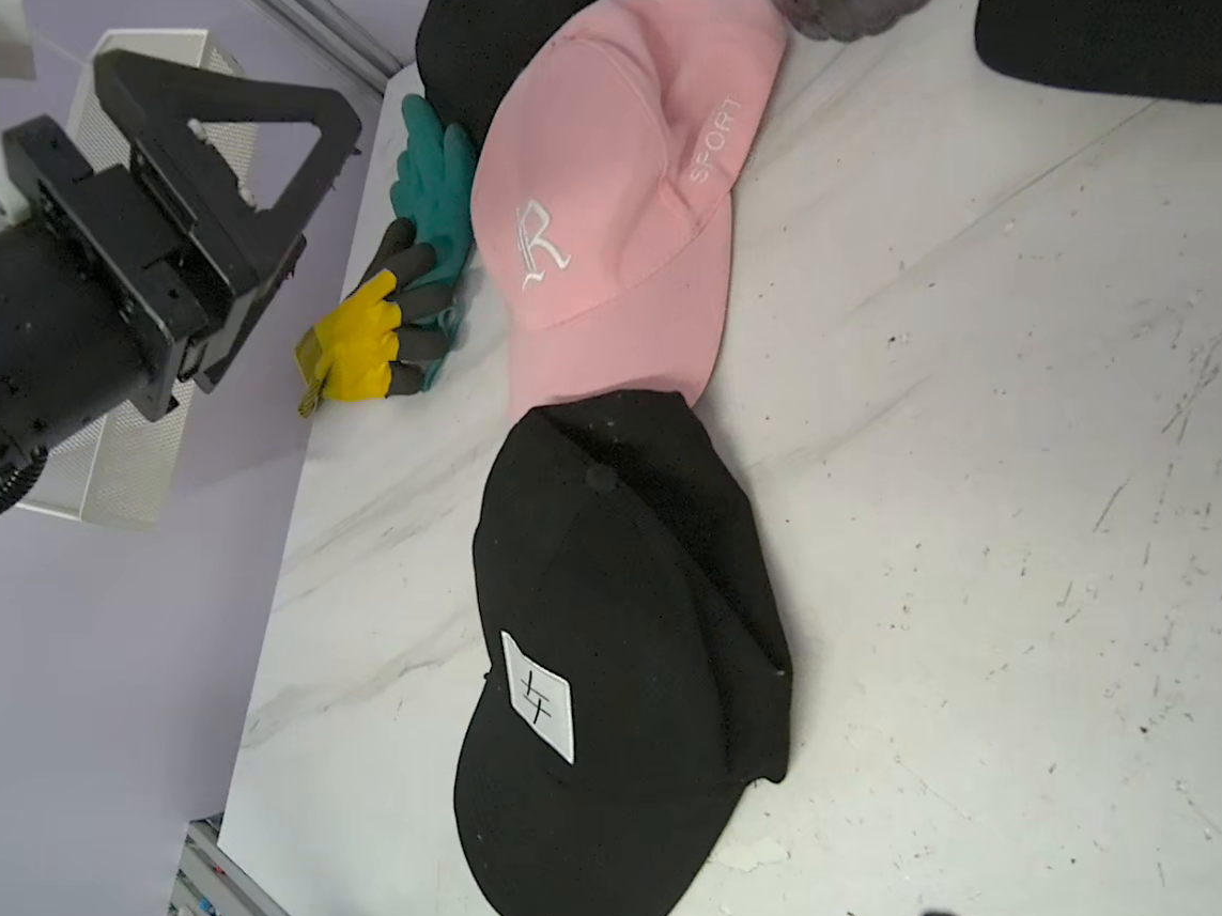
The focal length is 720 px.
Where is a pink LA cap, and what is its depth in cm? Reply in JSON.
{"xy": [631, 114], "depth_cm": 38.2}
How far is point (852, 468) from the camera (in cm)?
32.4
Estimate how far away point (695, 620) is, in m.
0.305
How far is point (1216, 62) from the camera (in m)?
0.253
